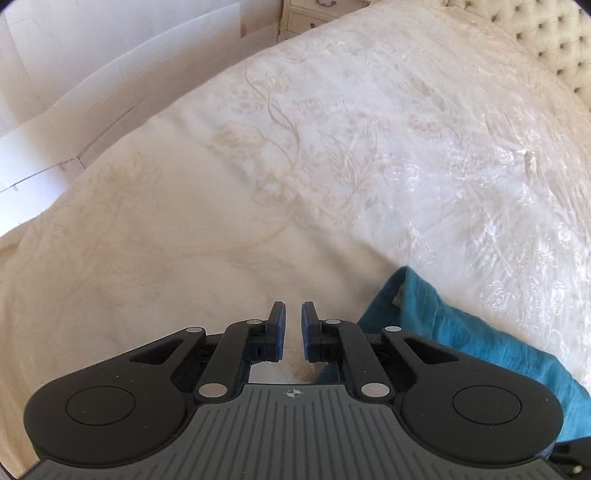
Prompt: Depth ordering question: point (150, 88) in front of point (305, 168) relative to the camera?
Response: No

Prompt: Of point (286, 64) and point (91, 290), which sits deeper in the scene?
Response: Point (286, 64)

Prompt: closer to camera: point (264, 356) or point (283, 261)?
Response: Point (264, 356)

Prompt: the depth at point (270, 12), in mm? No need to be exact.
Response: Around 1011 mm

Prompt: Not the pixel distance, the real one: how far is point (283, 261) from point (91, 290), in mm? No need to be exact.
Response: Around 171 mm

